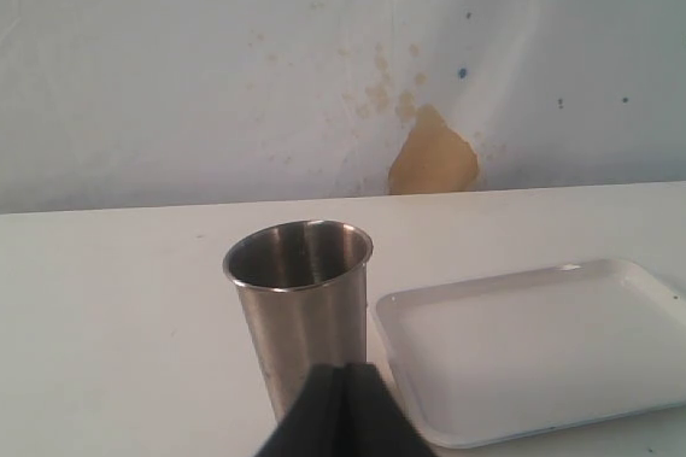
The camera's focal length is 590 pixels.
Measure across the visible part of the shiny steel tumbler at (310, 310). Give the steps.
True size ≈ 7.0 cm
Edges: (249, 332), (365, 291)
Size in pixels = √((365 - 249)² + (332 - 291)²) = 123 px
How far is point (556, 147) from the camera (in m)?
0.705
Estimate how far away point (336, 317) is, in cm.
31.9
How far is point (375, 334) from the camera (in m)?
0.443
